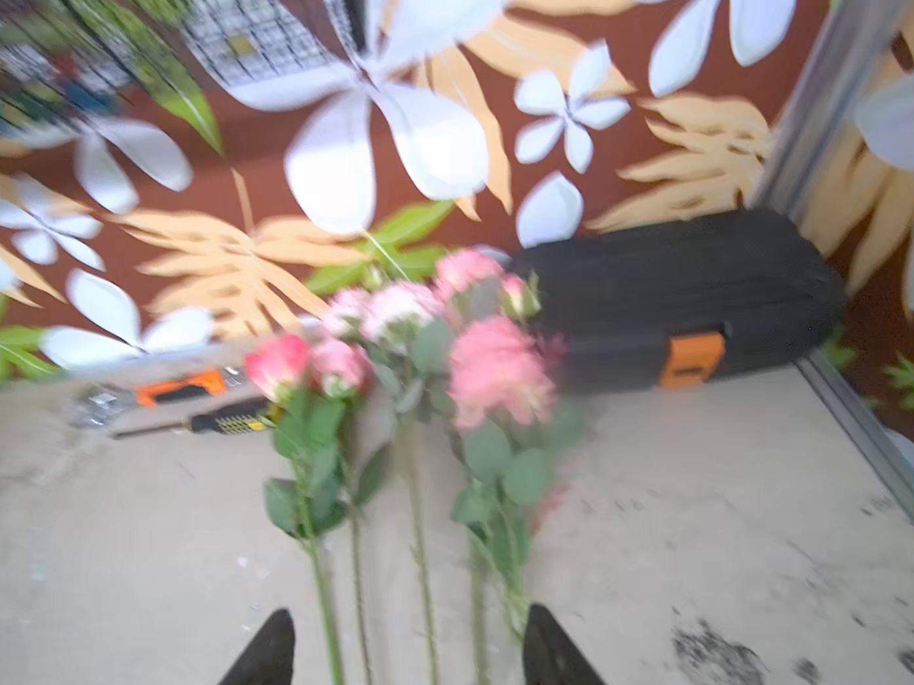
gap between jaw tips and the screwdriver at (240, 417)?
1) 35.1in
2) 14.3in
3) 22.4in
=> 2
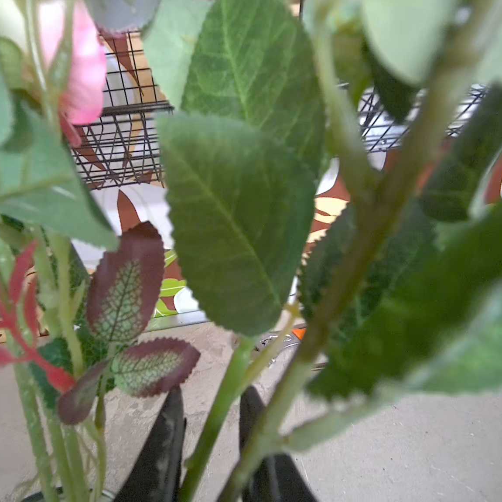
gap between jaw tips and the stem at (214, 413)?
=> 0.4in
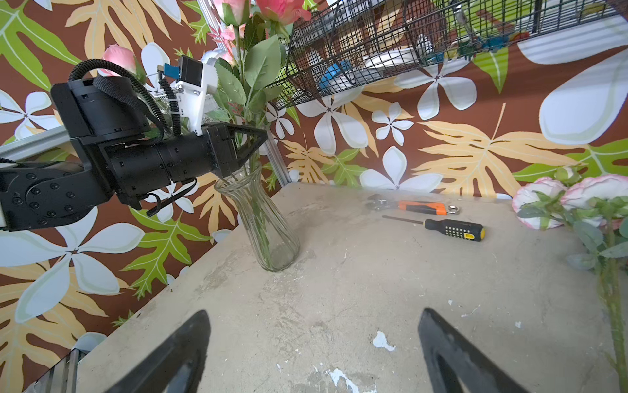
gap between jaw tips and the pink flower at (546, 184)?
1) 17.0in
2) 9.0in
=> 1
